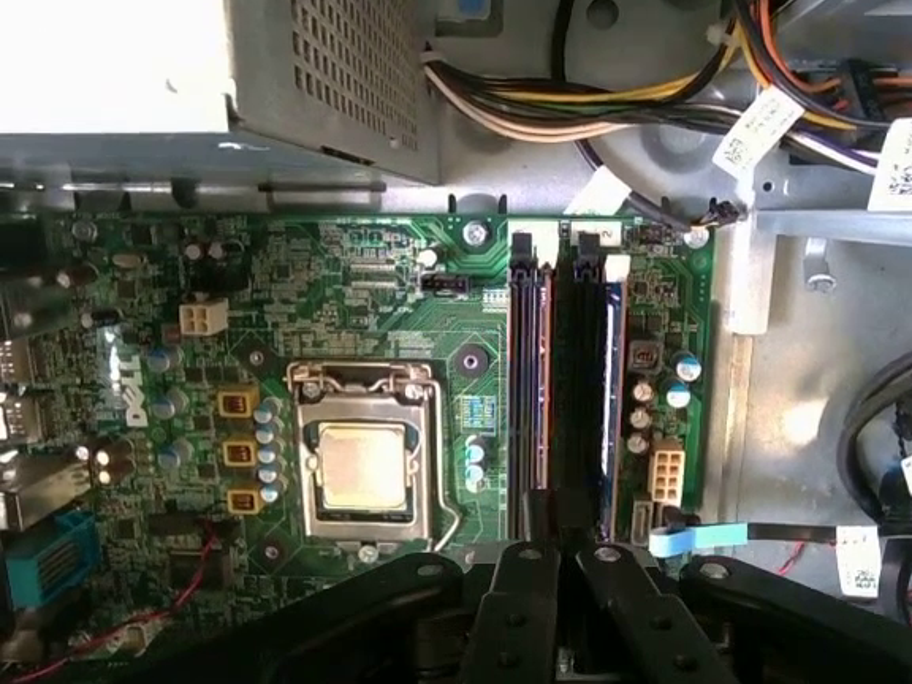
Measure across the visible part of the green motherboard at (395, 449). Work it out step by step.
True size: about 24.6 cm
Edges: (22, 449), (702, 449)
Size in pixels = 702 - 22 = 680 px
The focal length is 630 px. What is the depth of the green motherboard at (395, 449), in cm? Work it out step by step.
Depth = focal length * true size / size in pixels = 630 * 24.6 / 680 = 22.8 cm
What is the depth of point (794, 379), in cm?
23.0
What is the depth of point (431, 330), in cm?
21.4
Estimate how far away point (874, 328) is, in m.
0.226
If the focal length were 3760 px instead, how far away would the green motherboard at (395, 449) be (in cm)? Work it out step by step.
Depth = focal length * true size / size in pixels = 3760 * 24.6 / 680 = 136.0 cm
